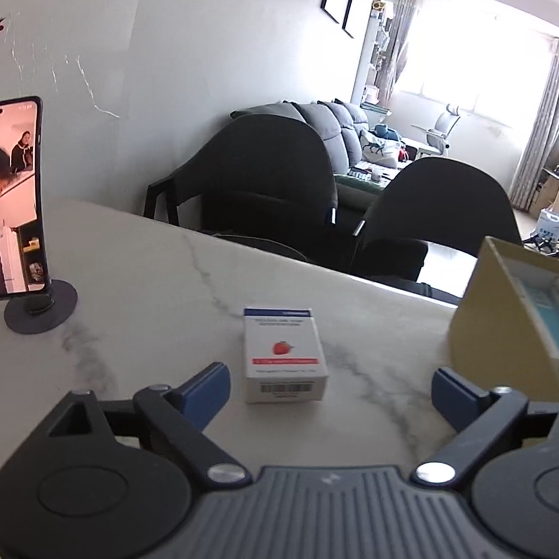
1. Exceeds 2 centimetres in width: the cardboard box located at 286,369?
yes
